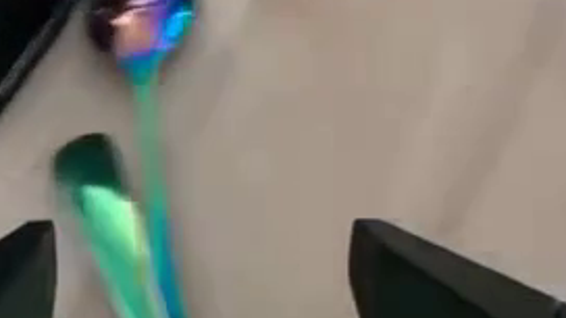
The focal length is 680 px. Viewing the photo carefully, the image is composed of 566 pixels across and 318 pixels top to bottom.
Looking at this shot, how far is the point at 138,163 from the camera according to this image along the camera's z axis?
6.52 inches

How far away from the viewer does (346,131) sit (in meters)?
0.17

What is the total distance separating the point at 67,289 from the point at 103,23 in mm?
70

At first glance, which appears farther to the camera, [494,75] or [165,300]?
[494,75]

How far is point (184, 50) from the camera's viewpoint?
0.18 metres

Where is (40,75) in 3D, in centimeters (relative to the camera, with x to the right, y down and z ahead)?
(-6.6, -2.3, 17.6)

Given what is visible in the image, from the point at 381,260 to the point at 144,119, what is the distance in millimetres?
90

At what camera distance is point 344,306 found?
0.502ft

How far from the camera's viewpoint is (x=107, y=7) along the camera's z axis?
0.17 m

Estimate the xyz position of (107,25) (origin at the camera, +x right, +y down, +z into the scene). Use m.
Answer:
(-0.047, -0.035, 0.173)

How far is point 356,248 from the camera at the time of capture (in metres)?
0.11

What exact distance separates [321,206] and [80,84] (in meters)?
0.07

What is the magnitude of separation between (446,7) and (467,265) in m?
0.11

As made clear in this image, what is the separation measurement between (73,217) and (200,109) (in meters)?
0.04

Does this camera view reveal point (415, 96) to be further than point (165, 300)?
Yes

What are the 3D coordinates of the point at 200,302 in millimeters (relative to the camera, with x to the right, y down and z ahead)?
(-19, 32, 152)

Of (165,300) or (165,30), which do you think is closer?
(165,300)

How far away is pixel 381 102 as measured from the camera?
6.84 inches

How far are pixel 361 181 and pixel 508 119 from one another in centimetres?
3.8

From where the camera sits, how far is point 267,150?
0.17 m

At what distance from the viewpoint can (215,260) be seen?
0.514 feet
